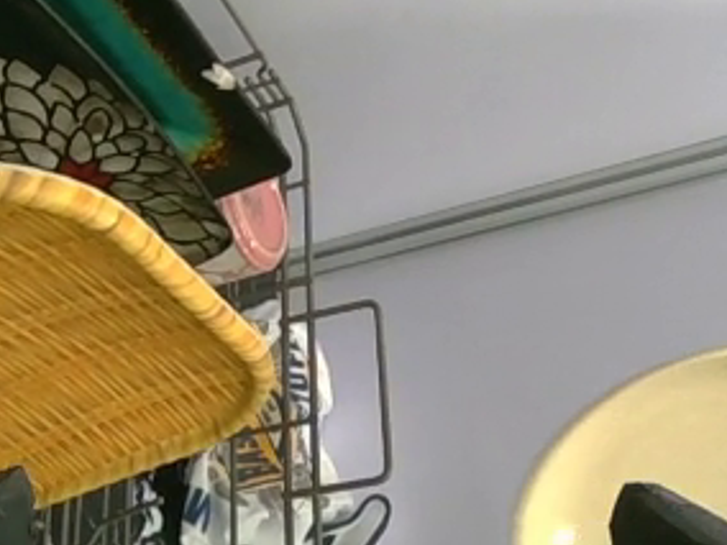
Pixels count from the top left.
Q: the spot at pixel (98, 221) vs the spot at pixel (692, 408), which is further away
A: the spot at pixel (692, 408)
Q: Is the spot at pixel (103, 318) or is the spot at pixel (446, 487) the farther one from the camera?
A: the spot at pixel (446, 487)
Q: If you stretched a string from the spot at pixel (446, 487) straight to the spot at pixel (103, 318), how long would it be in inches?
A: roughly 27.6 inches
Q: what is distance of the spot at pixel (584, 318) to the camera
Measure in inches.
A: roughly 39.9 inches
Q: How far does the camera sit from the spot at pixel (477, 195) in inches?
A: roughly 42.2 inches
